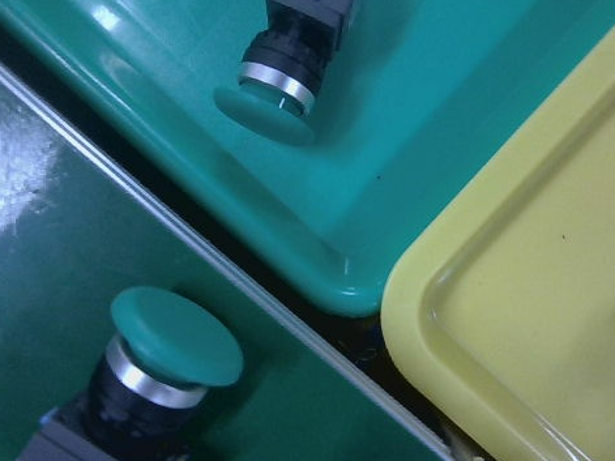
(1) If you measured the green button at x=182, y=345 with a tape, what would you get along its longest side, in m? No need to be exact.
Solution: 0.04 m
